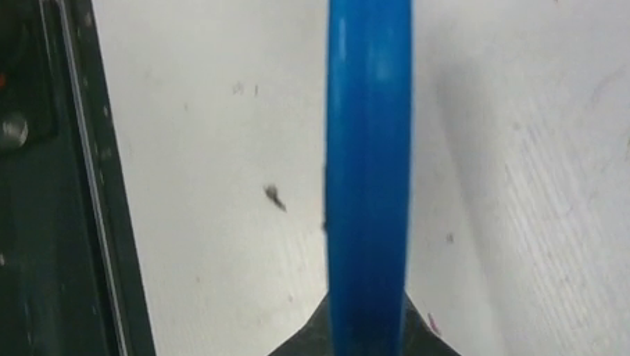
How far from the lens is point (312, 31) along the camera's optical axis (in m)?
0.462

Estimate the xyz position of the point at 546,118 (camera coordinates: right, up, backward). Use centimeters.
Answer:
(15.1, 3.9, -38.2)

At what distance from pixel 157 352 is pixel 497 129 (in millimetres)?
282

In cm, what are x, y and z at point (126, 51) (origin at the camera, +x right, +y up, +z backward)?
(-15.2, 10.2, -51.9)

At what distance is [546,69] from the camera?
1.285 feet

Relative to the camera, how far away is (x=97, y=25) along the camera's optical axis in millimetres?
538

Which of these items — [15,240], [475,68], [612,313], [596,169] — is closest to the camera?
[612,313]

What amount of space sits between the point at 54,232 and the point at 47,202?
0.026m

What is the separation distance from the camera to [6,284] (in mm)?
490

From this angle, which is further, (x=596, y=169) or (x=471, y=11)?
(x=471, y=11)

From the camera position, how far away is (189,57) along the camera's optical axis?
0.495 meters

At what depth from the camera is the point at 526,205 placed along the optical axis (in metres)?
0.371

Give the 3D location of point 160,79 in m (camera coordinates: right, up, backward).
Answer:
(-0.121, 0.077, -0.499)

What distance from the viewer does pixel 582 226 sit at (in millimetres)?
355

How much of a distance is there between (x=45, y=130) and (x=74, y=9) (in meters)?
0.116

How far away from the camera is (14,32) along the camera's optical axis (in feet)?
1.750

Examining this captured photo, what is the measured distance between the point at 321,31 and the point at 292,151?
3.73 inches

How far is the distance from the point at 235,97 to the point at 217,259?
0.124 meters

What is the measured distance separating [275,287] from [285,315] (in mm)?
21

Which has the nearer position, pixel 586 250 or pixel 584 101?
pixel 586 250

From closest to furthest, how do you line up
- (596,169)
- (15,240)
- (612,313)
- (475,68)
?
1. (612,313)
2. (596,169)
3. (475,68)
4. (15,240)

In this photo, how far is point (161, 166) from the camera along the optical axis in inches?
18.69

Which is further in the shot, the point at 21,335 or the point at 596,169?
the point at 21,335
